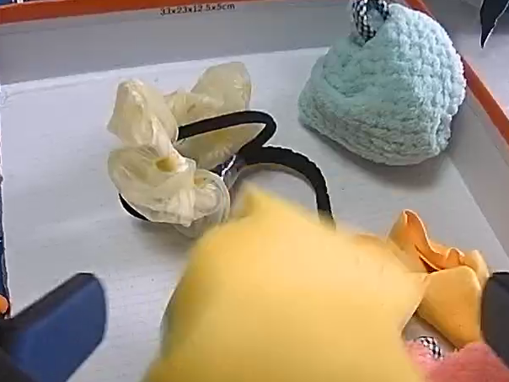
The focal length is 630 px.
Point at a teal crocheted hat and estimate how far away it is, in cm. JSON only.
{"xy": [388, 88], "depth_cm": 26.8}
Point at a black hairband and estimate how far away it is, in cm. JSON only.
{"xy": [253, 153], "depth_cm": 28.5}
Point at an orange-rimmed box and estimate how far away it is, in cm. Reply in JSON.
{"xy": [61, 54], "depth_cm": 30.8}
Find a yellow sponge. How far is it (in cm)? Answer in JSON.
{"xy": [281, 355], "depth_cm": 10.9}
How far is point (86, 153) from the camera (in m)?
0.286
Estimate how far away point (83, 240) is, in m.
0.255
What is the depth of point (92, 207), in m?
0.267
